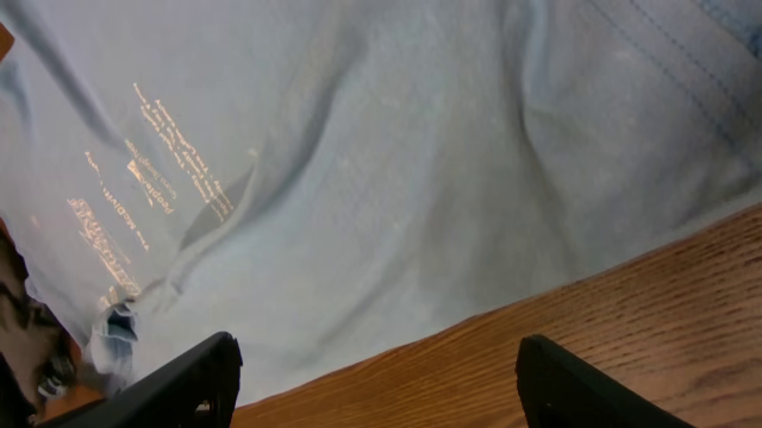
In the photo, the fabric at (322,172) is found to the left of the gripper.
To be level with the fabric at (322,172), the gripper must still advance 11.8 centimeters.
